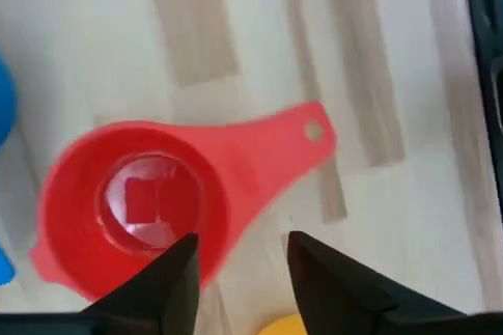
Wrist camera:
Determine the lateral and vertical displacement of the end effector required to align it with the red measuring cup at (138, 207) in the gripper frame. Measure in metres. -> Left by 0.054 metres, then down by 0.022 metres.
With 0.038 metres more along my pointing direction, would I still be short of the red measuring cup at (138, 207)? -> Yep.
